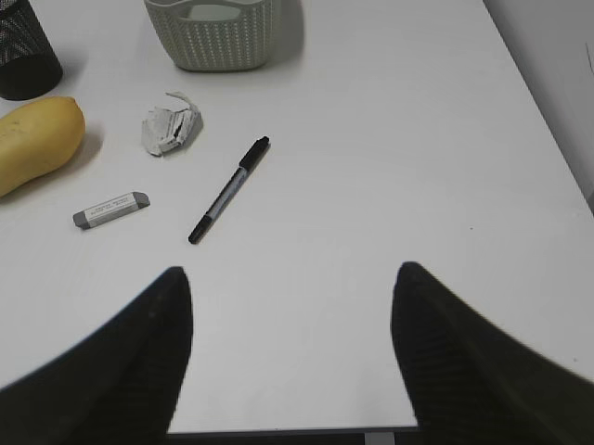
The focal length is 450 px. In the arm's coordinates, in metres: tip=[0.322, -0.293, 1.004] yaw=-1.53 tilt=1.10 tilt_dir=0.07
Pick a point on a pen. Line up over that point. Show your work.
Pen: at (256, 152)
Going straight down, the gripper lands: below the picture
Gap right in the picture ≈ -0.043 m
Gap up in the picture ≈ 0.266 m
Picture right, in the arm's axes = (cos(yaw), sin(yaw)) = (cos(-1.53), sin(-1.53)) = (0.041, -0.999)
Picture up, in the arm's axes = (-sin(yaw), cos(yaw)) = (0.999, 0.041)
Move = gap right × picture right + gap up × picture up = -0.043 × (0.041, -0.999) + 0.266 × (0.999, 0.041) = (0.264, 0.054) m
New position = tip + move = (0.322, -0.293) + (0.264, 0.054) = (0.586, -0.239) m
Distance to move = √(0.264² + 0.054²) = 0.269 m
Lined up to begin with (within 0.02 m)? 0.269 ≥ 0.02, so no
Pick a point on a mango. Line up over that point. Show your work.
Mango: at (42, 133)
Going straight down, the gripper lands: below the picture
Gap right in the picture ≈ -0.234 m
Gap up in the picture ≈ 0.260 m
Picture right, in the arm's axes = (cos(yaw), sin(yaw)) = (cos(-1.53), sin(-1.53)) = (0.041, -0.999)
Picture up, in the arm's axes = (-sin(yaw), cos(yaw)) = (0.999, 0.041)
Move = gap right × picture right + gap up × picture up = -0.234 × (0.041, -0.999) + 0.260 × (0.999, 0.041) = (0.250, 0.244) m
New position = tip + move = (0.322, -0.293) + (0.250, 0.244) = (0.572, -0.049) m
Distance to move = √(0.250² + 0.244²) = 0.349 m
Lined up to begin with (within 0.02 m)? 0.349 ≥ 0.02, so no
